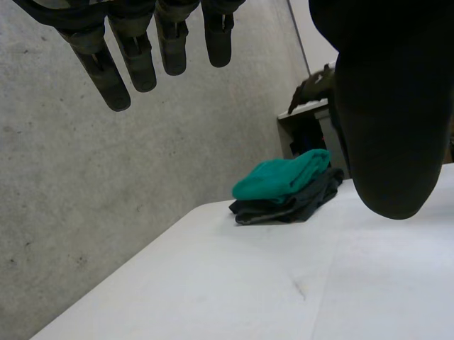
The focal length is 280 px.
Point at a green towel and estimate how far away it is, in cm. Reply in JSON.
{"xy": [277, 178], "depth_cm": 61.0}
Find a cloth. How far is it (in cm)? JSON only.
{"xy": [300, 205], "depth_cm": 57.2}
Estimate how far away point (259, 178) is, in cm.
67.4
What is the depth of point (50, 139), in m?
0.64
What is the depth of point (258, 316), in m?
0.37
